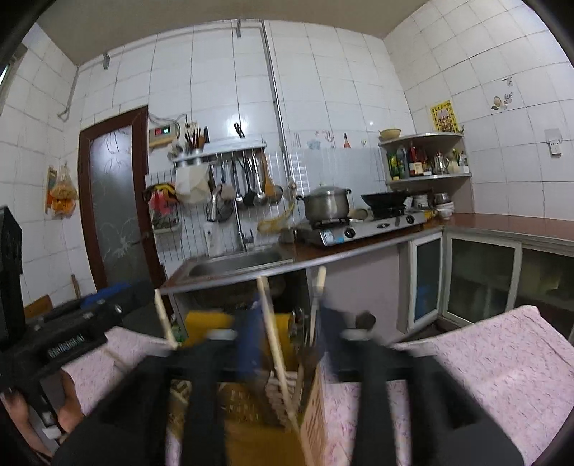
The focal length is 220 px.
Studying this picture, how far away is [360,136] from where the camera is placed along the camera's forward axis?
154.3 centimetres

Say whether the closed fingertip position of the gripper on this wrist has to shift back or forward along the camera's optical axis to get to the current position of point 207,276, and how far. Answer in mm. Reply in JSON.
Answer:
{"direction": "forward", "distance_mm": 706}

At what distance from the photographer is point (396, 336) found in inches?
45.91

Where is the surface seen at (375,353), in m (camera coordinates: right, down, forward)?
(0.033, 0.044, 0.069)

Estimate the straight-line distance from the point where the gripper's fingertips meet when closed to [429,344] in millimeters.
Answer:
302

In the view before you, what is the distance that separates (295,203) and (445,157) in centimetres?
119.8

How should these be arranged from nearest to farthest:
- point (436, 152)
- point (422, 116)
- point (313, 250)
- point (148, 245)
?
point (313, 250), point (148, 245), point (436, 152), point (422, 116)

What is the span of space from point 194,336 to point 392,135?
5.873ft

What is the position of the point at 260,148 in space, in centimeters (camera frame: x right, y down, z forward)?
(-16.5, -53.6, 128.7)

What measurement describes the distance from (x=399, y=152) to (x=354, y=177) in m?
0.454

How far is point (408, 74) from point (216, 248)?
230.5 cm

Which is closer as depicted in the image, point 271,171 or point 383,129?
point 271,171

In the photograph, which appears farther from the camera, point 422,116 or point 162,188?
point 422,116

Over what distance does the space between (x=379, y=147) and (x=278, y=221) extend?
3.434 ft

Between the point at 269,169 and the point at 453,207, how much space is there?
4.802 ft

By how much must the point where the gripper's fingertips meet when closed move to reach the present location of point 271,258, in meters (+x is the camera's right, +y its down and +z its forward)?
(-0.079, 0.075, 0.948)

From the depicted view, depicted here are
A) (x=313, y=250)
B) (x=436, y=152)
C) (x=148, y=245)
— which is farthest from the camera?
(x=436, y=152)

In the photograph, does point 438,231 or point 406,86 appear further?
point 406,86

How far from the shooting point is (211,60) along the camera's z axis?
1194 millimetres

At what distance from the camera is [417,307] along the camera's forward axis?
1.126m

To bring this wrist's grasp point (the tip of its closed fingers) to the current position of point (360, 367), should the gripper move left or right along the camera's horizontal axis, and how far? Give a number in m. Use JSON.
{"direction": "right", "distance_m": 0.024}

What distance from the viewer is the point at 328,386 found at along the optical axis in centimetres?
24.7

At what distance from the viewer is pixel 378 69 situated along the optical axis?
1.552 m

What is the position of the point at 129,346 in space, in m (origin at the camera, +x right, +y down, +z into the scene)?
(-0.368, 0.259, 0.366)

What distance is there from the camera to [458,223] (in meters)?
1.068

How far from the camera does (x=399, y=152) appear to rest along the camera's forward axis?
1498 mm

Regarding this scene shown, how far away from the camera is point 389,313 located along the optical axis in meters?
1.143
